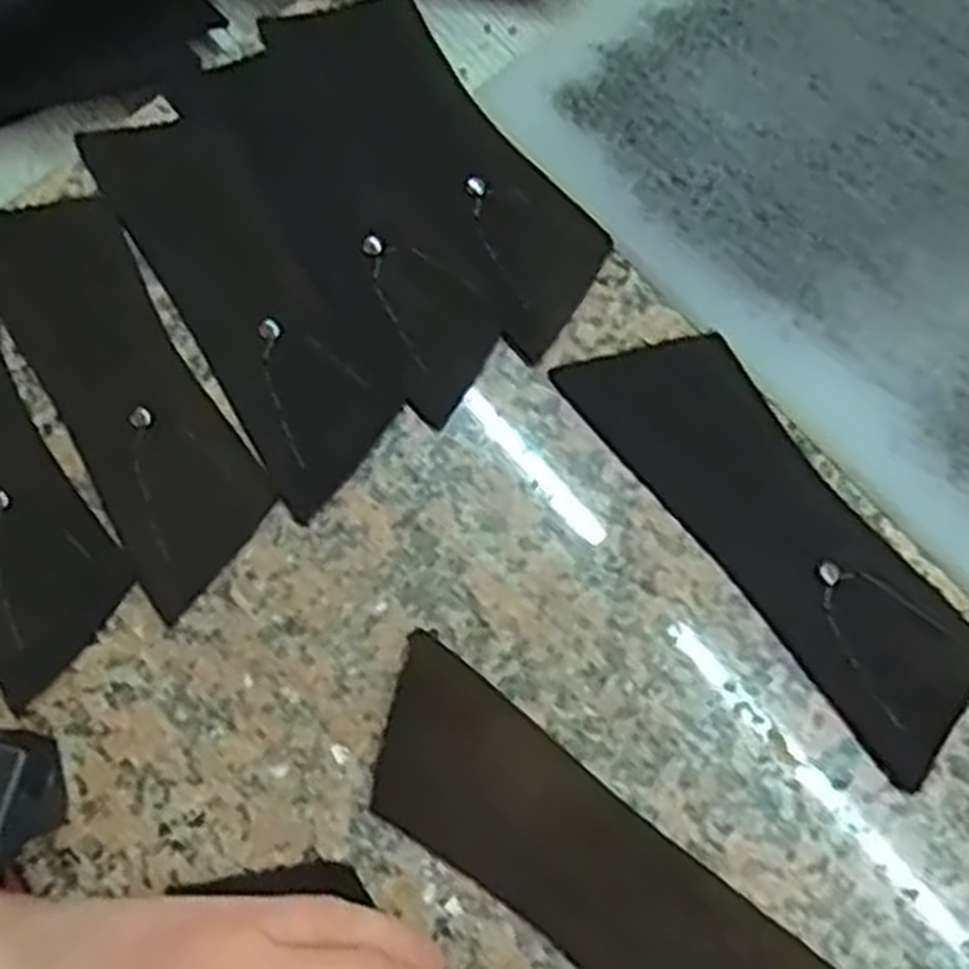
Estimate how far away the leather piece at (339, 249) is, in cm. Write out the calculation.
Endpoints: (224, 67), (474, 381)
Real size ≈ 14.9 cm
Size in the image = √((474 − 224)² + (381 − 67)²) = 401 px
Focal length ≈ 1030 px
Distance = focal length × real size ÷ size in the image = 1030 × 14.9 ÷ 401 = 38.3 cm
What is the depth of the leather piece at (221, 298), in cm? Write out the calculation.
Endpoints: (86, 132), (312, 516)
Real size ≈ 16.2 cm
Size in the image = √((312 − 86)² + (516 − 132)²) = 446 px
Distance = focal length × real size ÷ size in the image = 1030 × 16.2 ÷ 446 = 37.4 cm
